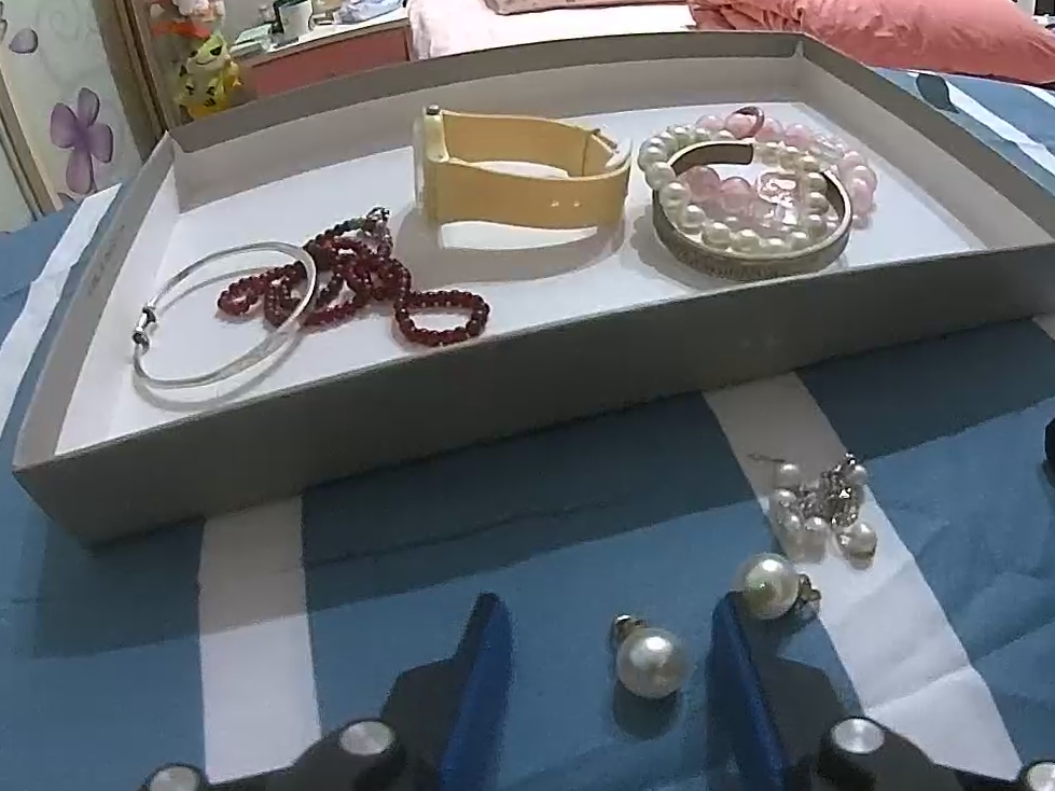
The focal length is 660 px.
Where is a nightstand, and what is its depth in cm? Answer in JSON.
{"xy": [378, 43], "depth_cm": 146.2}
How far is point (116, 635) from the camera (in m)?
0.122
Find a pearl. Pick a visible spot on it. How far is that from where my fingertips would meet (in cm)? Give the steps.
Where the fingertips would meet: pixel (611, 624), depth ≈ 13.1 cm
Pearl: pixel (654, 665), depth ≈ 11.6 cm
Forward = object depth − fingertip depth = 11.6 − 13.1 = -1.5 cm
Right of the fingertips ≈ 0.8 cm
Down from the fingertips ≈ 0.4 cm
Straight-line distance = √(forward² + right² + down²) = √((-1.5)² + 0.8² + 0.4²) = 1.7 cm
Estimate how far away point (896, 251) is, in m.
0.214
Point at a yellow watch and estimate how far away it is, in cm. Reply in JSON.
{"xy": [450, 169], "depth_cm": 19.0}
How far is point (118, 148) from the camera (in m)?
1.325
